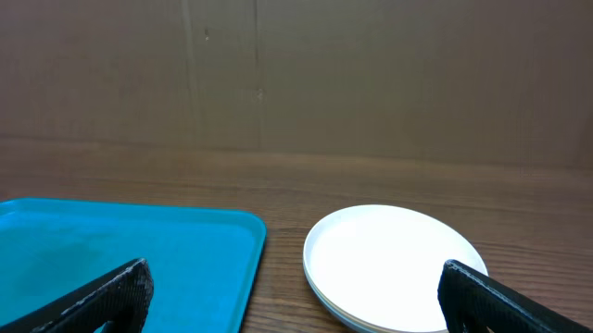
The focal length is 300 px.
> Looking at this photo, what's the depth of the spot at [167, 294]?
I'd estimate 12.0 inches.
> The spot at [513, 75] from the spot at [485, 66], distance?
The distance is about 2.0 inches.
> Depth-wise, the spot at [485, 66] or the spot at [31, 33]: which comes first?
The nearer one is the spot at [485, 66].
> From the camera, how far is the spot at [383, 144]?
The spot at [383, 144] sits about 23.6 inches away.
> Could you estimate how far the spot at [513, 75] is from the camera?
It's roughly 20.2 inches from the lens.
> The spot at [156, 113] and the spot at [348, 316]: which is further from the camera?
The spot at [156, 113], I'd say.
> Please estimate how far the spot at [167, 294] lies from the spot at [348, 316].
About 7.2 inches, straight-line.
